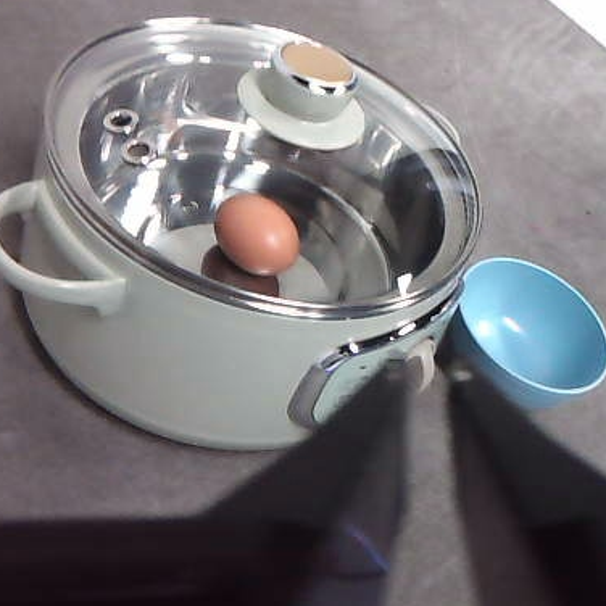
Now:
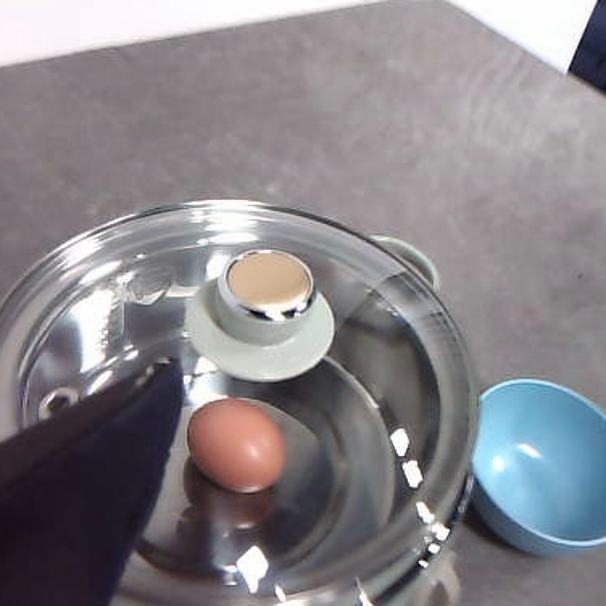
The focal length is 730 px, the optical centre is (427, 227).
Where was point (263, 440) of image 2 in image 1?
[282, 232]
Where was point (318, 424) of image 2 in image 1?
[327, 247]
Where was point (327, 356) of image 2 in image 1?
[343, 198]
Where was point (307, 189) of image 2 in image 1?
hidden
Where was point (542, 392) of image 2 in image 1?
[536, 274]
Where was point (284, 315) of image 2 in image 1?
[325, 89]
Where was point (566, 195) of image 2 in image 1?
[587, 146]
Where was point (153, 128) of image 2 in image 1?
[215, 5]
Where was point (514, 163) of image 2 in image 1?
[544, 109]
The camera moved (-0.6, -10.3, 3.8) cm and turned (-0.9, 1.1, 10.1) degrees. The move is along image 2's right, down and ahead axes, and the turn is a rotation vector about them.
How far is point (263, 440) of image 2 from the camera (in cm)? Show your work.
In image 1: (282, 232)
Lens distortion: small
Without the rotation = (282, 232) rotated by (0.9, -1.1, -10.1) degrees = (270, 247)
Shift in y = 247 - 440 = -193 px
Pixels from centre = 247 - 227 = 20 px
Depth = (focal length × move down - pixels from centre × move ahead) / shift = (730 × (-10.3) - 20 × 3.8) / (-193) = (-7519 - 76) / (-193) = -7595 / (-193) = 39.4 cm
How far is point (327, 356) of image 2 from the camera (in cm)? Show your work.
In image 1: (343, 198)
Lens distortion: small
Without the rotation = (343, 198) rotated by (0.9, -1.1, -10.1) degrees = (324, 203)
Shift in y = 203 - 356 = -153 px
Pixels from centre = 203 - 227 = -24 px
Depth = (focal length × move down - pixels from centre × move ahead) / shift = (730 × (-10.3) - (-24) × 3.8) / (-153) = (-7519 - (-91.2)) / (-153) = -7427.8 / (-153) = 48.5 cm
